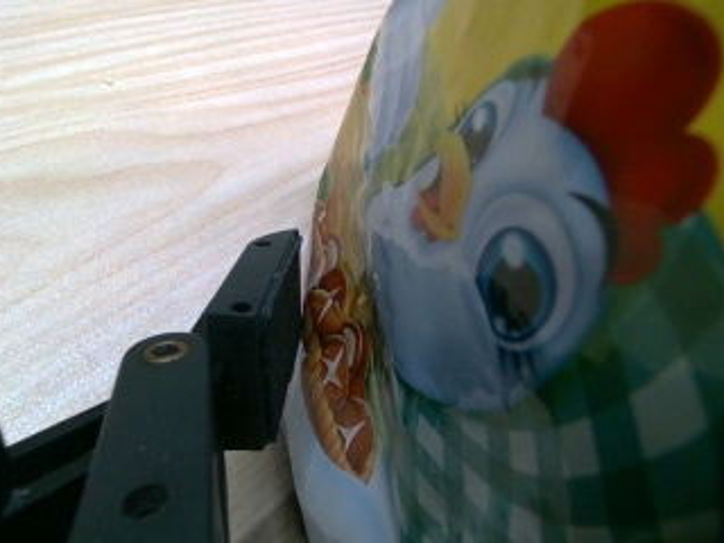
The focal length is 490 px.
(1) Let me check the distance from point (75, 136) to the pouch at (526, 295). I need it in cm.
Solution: approx 14.0 centimetres
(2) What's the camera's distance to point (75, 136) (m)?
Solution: Point (75, 136) sits about 0.141 metres away.
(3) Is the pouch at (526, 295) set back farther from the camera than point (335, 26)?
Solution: nope
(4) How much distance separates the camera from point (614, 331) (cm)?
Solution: Maybe 4.4 centimetres.
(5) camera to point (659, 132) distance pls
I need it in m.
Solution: Estimated at 0.040 metres.
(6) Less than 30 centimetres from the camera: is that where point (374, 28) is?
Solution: yep
